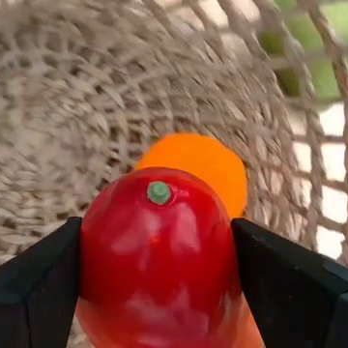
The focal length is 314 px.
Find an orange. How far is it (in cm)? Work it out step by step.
Position in the image: (197, 161)
Opposite edges: (154, 143), (247, 190)
Size in the image = √((247 − 154)² + (190 − 143)²) = 104 px
Real size ≈ 6.6 cm
Distance from the camera = focal length × real size / size in the image = 314 × 6.6 / 104 = 19.9 cm
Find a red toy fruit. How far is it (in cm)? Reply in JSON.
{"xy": [157, 256], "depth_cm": 8.1}
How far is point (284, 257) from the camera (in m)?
0.075
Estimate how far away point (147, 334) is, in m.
0.083
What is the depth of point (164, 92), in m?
0.249
